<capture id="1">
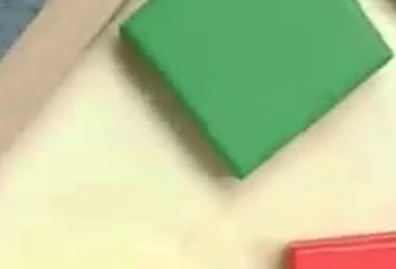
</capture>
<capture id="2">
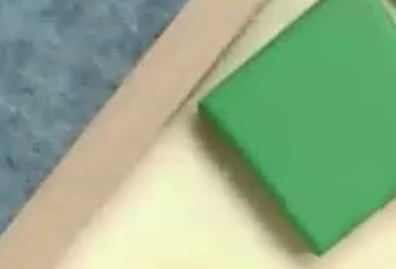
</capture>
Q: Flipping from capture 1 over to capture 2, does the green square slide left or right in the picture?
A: right
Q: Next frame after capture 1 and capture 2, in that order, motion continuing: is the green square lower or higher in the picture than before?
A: lower
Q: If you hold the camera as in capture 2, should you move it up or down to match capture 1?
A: down
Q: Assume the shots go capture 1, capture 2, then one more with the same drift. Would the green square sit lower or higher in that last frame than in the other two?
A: lower
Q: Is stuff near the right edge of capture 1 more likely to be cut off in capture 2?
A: yes
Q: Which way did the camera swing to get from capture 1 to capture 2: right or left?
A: left
